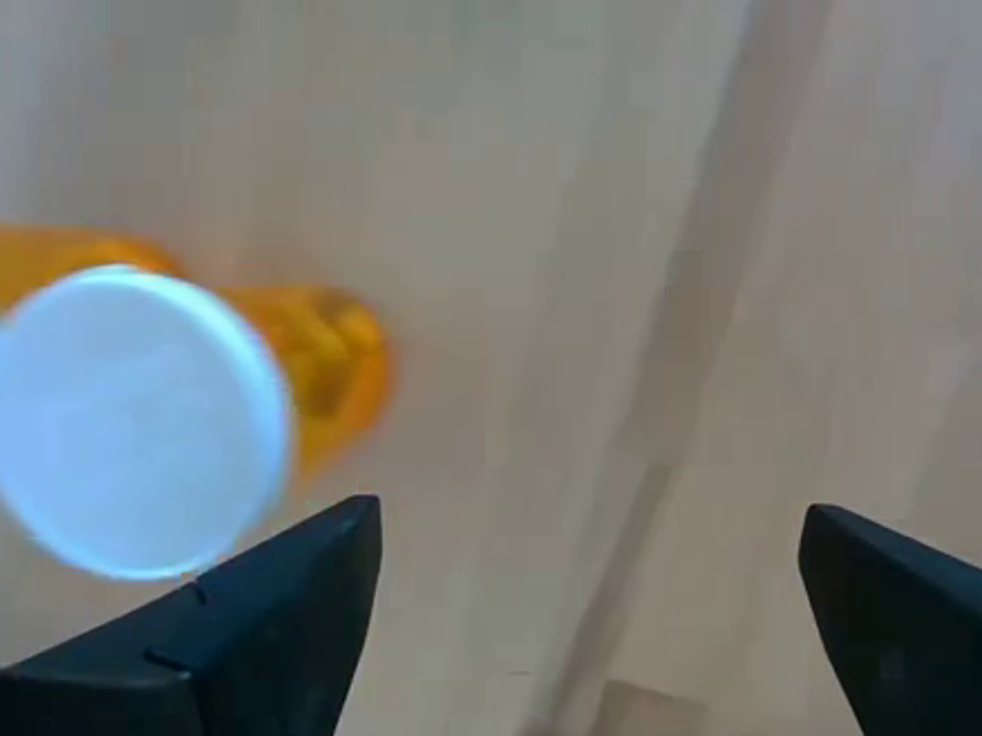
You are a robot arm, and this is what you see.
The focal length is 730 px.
what's the forward distance to the orange bottle at [320, 327] from the fingertips along the gripper's axis
Use a full sentence. The along-axis distance from the fingertips to the orange bottle at [320, 327] works out to 2 inches.
If I wanted my jaws lined up with the orange bottle at [320, 327], how far would I slide sideways? Use a full sentence. The lateral shift required before the jaws line up with the orange bottle at [320, 327] is 2 inches to the left.
Fingertips to the white cap at [135, 399]: how far? Use a full sentence. The white cap at [135, 399] lies roughly 3 inches from the fingertips.
